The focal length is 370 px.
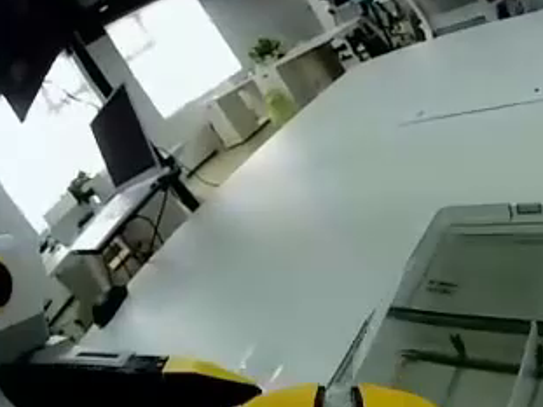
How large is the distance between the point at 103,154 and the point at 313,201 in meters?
0.785

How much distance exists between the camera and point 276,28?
5862mm

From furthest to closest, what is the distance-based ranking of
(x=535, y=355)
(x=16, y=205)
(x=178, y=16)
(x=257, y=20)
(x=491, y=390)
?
(x=257, y=20) → (x=178, y=16) → (x=16, y=205) → (x=491, y=390) → (x=535, y=355)

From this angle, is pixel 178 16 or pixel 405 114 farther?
pixel 178 16

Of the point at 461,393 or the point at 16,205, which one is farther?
the point at 16,205

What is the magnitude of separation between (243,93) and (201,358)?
15.246 feet

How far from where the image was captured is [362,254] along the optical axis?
1.193 feet

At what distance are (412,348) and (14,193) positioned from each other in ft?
15.106

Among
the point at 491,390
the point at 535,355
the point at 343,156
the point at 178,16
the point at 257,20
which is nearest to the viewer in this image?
the point at 535,355

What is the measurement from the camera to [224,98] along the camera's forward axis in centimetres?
465.9

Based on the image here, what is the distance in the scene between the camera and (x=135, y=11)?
15.210ft

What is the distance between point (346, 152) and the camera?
0.612 m

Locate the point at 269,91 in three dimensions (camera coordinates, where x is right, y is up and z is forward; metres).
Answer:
(-0.043, 1.316, 4.212)

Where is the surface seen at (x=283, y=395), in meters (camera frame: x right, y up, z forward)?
(0.002, -0.055, 0.095)

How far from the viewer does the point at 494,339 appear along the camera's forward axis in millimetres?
174

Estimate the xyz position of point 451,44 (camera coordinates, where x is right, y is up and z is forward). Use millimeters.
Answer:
(460, 431, 827)

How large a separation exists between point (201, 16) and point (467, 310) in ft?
19.486

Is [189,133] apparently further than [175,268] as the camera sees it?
Yes

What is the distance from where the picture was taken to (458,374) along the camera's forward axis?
19.5 centimetres

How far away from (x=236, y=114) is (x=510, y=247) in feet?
15.403

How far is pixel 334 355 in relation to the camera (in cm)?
27.6

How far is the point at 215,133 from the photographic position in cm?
517.6

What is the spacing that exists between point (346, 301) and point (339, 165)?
0.994 ft
